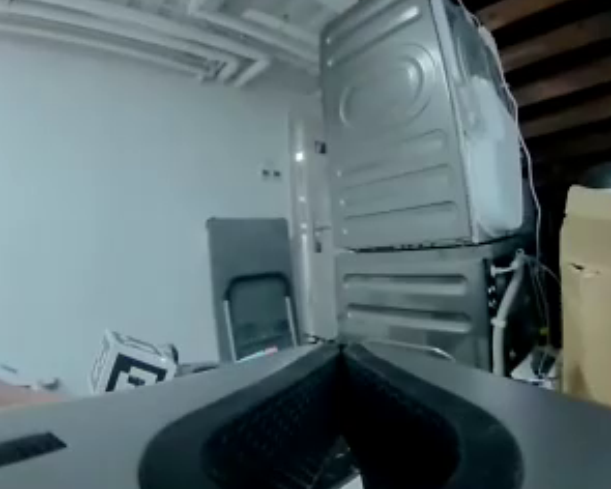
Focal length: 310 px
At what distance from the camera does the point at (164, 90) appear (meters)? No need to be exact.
2.1

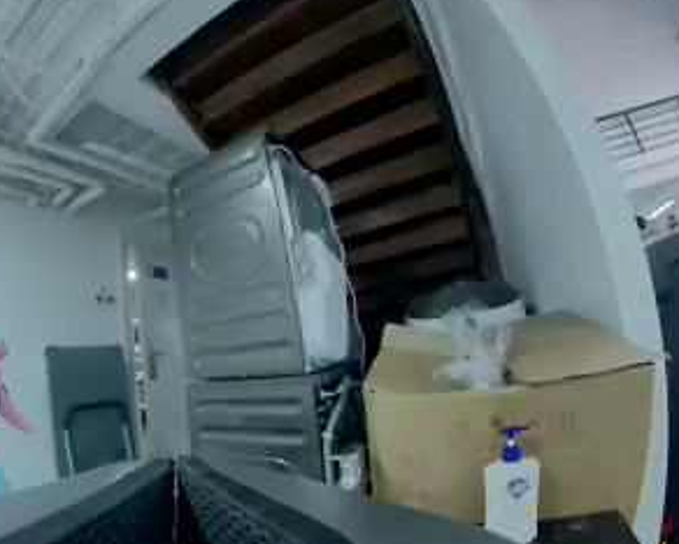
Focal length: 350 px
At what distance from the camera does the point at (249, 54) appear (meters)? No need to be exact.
1.7

